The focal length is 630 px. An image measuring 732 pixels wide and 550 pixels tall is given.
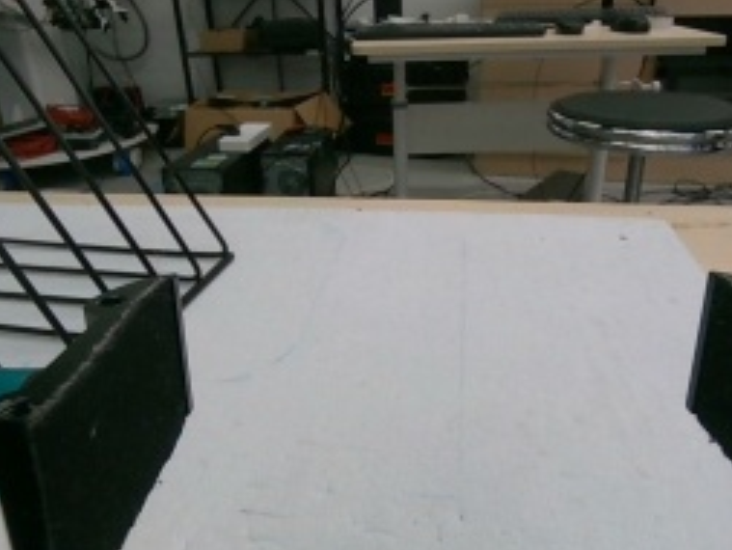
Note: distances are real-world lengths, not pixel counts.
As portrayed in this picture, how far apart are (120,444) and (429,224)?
1.075ft

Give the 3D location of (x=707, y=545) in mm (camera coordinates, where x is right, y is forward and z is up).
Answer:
(95, 172, -75)

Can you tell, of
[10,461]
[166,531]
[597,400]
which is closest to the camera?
[10,461]

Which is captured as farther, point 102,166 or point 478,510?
point 102,166

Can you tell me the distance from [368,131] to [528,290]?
268.9 centimetres

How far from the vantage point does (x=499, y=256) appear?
348mm

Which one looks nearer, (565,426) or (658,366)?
(565,426)

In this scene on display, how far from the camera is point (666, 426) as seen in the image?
21.6 centimetres

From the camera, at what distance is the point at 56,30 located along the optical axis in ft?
9.169

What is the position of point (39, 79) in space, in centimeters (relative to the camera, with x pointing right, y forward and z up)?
(-145.0, 280.3, 86.7)

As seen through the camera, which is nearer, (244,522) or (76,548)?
(76,548)

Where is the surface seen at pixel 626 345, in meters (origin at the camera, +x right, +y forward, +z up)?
(0.110, 0.264, -0.030)

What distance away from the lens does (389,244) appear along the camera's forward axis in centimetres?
37.1

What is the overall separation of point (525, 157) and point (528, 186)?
21.8cm

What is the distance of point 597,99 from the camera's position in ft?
3.578

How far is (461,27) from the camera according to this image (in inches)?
58.46

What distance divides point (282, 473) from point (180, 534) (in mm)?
36

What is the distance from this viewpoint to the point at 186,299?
312mm

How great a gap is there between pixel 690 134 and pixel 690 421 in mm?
834

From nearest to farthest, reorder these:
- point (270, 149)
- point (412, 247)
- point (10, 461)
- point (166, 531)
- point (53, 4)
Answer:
point (10, 461)
point (166, 531)
point (412, 247)
point (270, 149)
point (53, 4)

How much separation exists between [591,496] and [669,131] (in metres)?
0.873

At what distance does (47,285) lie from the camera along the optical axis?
34.0 cm

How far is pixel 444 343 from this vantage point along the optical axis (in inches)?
10.70
